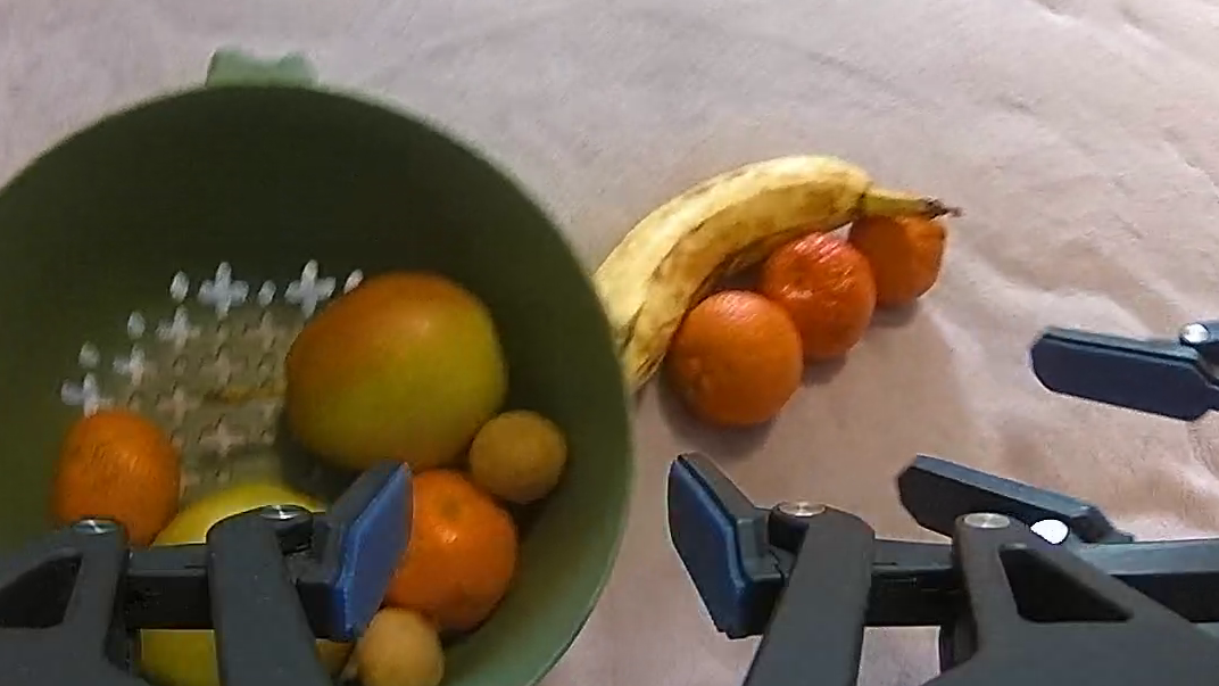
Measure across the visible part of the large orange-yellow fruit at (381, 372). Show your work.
Real span ~ 6.8 cm
Edges: (284, 372), (508, 372)
Span in the image = 508 - 284 = 224 px
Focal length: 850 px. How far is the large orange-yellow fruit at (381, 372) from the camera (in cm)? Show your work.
Distance = focal length * real span / span in the image = 850 * 6.8 / 224 = 25.8 cm
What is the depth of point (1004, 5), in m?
0.48
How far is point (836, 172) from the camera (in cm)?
32.1
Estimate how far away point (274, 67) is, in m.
0.25
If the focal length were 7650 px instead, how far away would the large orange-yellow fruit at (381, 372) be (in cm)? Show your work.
Distance = focal length * real span / span in the image = 7650 * 6.8 / 224 = 232.2 cm
